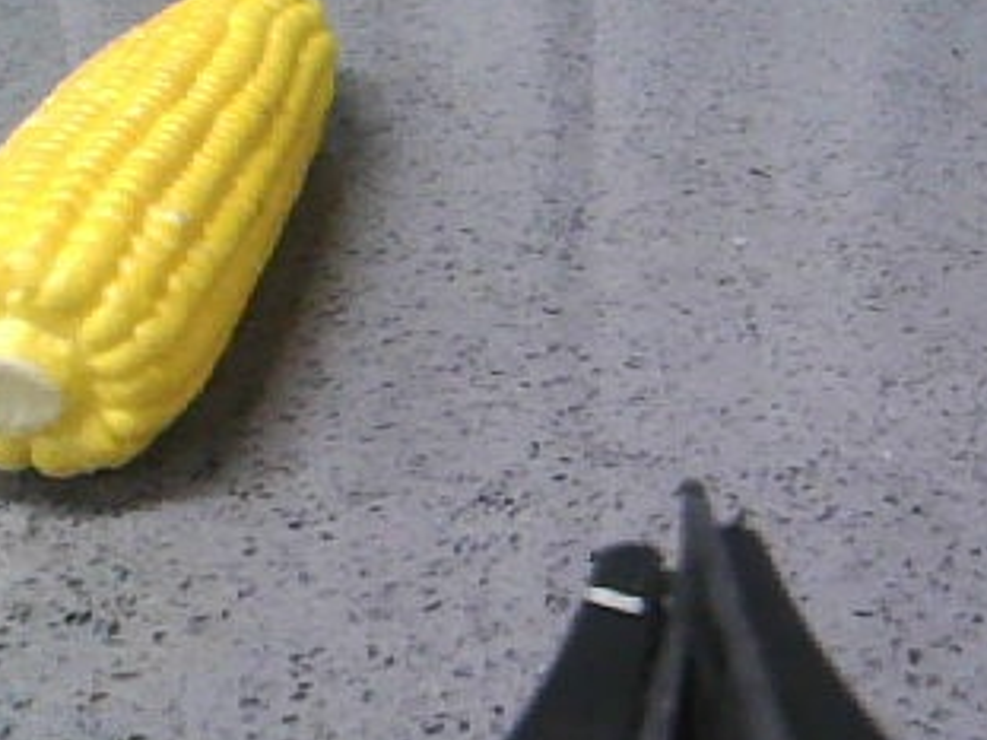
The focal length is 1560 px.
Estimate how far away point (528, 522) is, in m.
0.247
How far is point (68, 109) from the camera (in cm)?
27.7
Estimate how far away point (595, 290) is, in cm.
31.3
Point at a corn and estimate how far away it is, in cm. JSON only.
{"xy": [68, 300], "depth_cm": 23.4}
